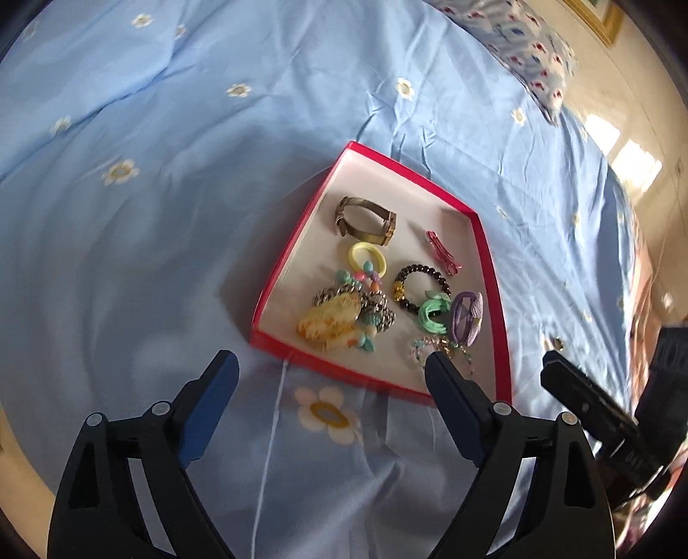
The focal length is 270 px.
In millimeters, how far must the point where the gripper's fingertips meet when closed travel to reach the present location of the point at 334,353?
41

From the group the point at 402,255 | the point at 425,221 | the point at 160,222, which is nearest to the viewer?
the point at 160,222

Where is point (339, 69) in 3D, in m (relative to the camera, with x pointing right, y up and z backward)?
(0.015, 0.420, -0.399)

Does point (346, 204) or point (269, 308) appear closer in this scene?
point (269, 308)

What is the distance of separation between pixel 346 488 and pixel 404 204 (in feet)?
1.002

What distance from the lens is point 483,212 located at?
408mm

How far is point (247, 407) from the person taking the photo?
123mm

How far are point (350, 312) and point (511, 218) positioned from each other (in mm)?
506

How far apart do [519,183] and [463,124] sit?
19.8cm

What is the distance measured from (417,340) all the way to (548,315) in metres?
0.303

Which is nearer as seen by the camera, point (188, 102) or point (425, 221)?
point (425, 221)

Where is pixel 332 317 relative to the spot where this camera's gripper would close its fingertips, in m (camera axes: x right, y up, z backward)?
(0.001, 0.014, -0.027)

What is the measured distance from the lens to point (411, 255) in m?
0.262

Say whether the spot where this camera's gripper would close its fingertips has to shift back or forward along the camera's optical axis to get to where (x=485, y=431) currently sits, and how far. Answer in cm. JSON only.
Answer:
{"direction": "back", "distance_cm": 7.1}

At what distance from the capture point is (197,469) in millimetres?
90

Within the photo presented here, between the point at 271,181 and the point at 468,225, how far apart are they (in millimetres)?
276

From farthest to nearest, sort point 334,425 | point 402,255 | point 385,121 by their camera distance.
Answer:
point 385,121 > point 402,255 > point 334,425

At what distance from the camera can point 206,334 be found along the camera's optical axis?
0.141m

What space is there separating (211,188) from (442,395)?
26.1 centimetres

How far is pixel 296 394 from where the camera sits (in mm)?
145

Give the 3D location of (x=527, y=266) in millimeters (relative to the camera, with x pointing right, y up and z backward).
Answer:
(336, 28, -363)

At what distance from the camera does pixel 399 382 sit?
0.175 meters

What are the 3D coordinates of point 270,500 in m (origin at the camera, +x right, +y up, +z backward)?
(-0.028, -0.101, -0.090)

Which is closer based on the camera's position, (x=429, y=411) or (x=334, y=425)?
(x=334, y=425)

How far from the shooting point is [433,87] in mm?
423

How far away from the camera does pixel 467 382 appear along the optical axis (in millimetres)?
82

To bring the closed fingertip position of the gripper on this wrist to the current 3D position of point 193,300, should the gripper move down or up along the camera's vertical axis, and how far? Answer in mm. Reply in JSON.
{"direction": "up", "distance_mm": 24}
